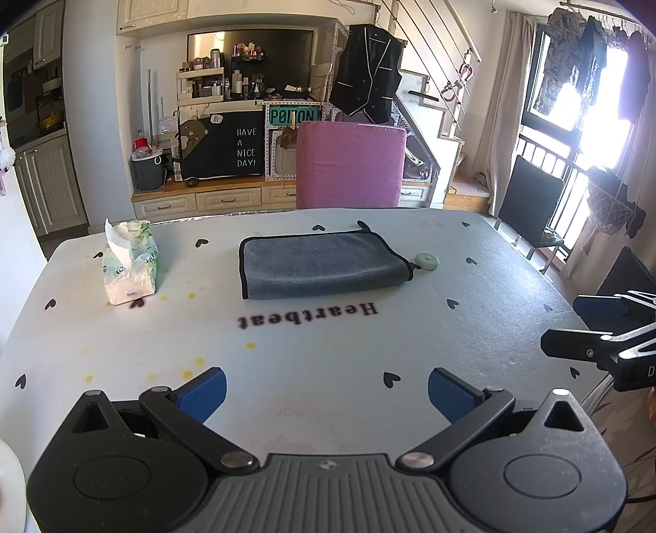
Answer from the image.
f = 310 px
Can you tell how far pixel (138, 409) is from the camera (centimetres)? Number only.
8.3
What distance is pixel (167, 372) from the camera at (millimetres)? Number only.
364
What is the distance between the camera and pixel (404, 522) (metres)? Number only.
0.042
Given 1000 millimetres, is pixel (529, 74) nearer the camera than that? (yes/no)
no
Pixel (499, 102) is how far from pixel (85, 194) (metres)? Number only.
3.686
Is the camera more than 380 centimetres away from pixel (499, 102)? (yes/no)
no
